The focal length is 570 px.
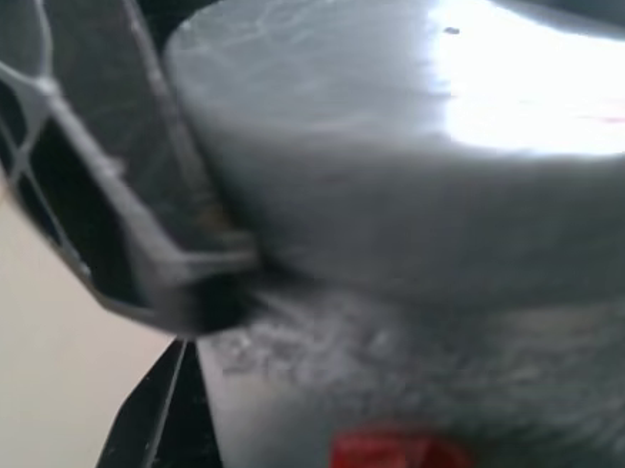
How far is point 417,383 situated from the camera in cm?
5.6

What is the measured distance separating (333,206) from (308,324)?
0.014 m

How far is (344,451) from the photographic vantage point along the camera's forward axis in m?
0.057

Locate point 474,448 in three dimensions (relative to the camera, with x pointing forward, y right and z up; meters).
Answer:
(0.057, 0.017, -0.022)

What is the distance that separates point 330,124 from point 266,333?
23 millimetres

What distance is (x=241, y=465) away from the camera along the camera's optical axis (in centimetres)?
6.0

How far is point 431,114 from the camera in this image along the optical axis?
5.0 centimetres

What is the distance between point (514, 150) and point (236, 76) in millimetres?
28

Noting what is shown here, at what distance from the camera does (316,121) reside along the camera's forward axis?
1.93 inches

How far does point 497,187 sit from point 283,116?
0.019 meters

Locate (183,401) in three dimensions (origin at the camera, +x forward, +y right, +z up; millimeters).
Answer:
(67, -16, -20)

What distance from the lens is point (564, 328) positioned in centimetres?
5.4

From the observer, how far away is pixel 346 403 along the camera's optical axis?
58 millimetres

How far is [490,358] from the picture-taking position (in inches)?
2.13

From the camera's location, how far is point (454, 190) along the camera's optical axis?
4.7cm

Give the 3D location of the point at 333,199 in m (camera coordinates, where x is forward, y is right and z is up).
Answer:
(0.049, 0.002, 0.003)

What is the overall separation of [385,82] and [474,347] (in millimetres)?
27

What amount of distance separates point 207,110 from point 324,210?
0.048ft
